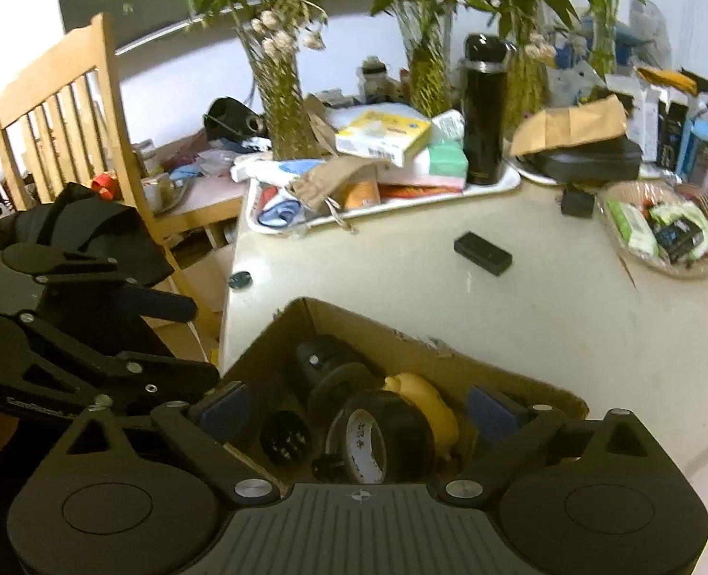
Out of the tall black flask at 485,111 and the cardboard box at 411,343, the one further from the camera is the tall black flask.
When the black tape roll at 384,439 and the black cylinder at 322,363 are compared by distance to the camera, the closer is the black tape roll.
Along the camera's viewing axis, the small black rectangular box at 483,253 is 39.5 cm out.
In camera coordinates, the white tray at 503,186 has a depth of 51.0 cm.
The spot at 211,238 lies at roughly 87.9 cm from the camera.
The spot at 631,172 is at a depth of 44.7 cm.
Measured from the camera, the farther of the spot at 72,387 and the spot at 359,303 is the spot at 359,303.
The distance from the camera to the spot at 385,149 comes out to 46.5 cm.
